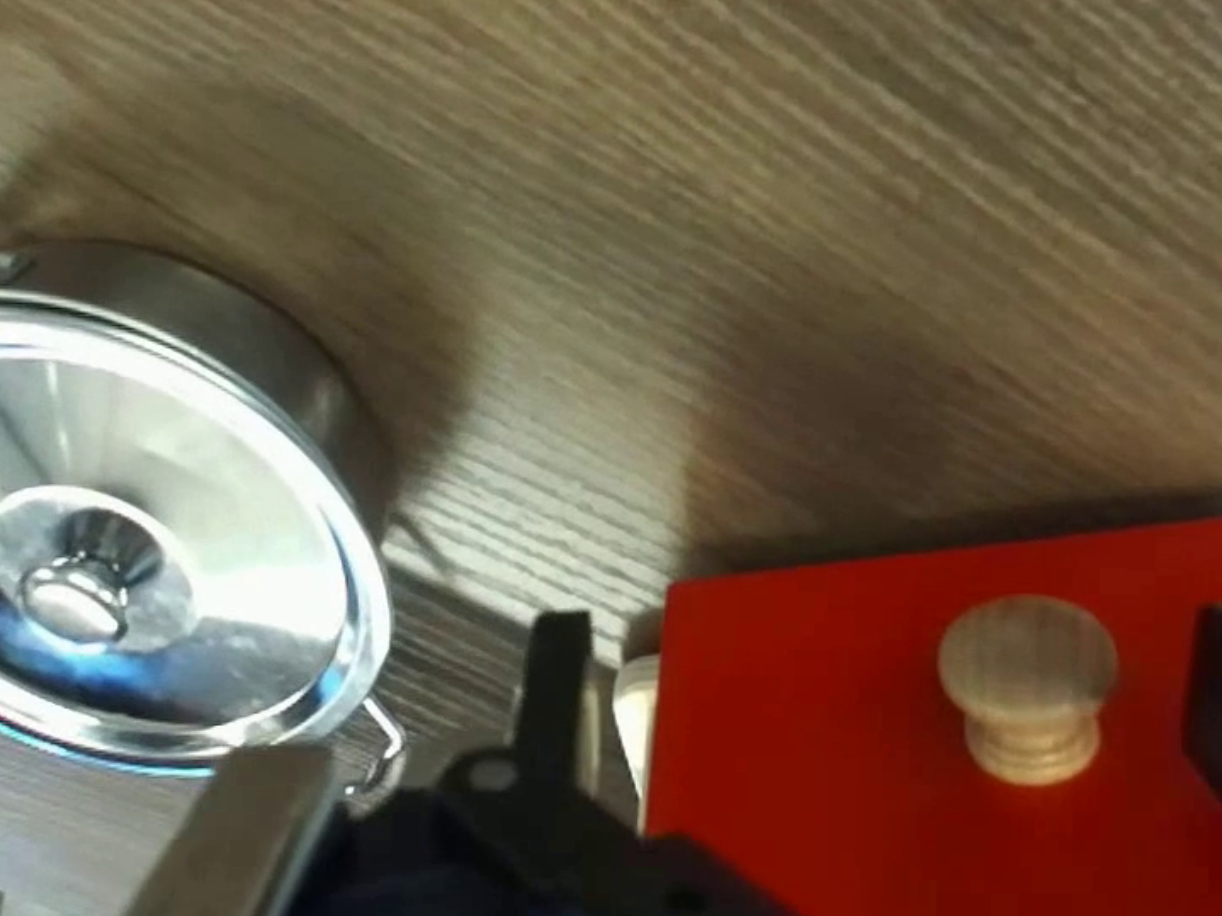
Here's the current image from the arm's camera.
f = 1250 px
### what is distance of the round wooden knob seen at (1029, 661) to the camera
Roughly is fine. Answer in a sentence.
The camera sees the round wooden knob seen at (1029, 661) at a depth of 17 centimeters.

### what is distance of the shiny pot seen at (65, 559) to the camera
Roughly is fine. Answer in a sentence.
The camera sees the shiny pot seen at (65, 559) at a depth of 20 centimeters.

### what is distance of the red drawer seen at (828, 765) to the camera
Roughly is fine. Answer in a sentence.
The camera sees the red drawer seen at (828, 765) at a depth of 19 centimeters.

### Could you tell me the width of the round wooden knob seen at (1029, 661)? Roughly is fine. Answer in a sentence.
The round wooden knob seen at (1029, 661) is approximately 2 centimeters in width.

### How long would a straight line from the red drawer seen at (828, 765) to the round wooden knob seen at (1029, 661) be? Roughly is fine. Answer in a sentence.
The red drawer seen at (828, 765) and the round wooden knob seen at (1029, 661) are 3 centimeters apart.

